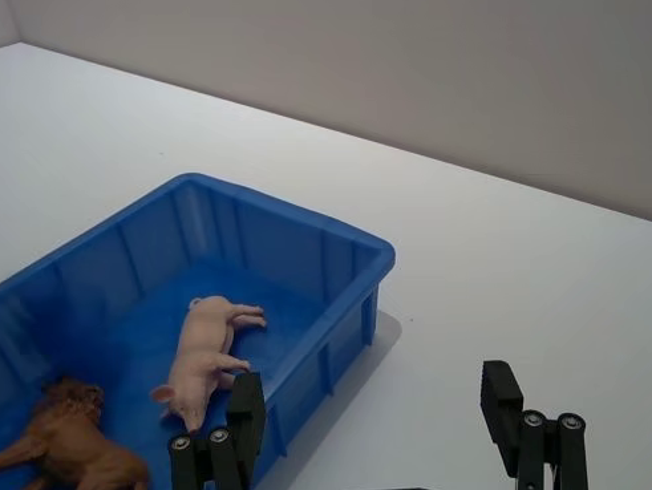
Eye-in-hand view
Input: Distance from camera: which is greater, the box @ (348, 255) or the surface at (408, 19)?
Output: the surface at (408, 19)
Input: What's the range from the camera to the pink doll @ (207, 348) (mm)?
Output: 317 millimetres
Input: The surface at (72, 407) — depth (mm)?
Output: 285 millimetres
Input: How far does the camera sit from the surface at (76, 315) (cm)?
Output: 33.7 centimetres
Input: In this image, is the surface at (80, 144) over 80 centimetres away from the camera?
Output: no
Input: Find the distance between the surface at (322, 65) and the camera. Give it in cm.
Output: 56.6 centimetres
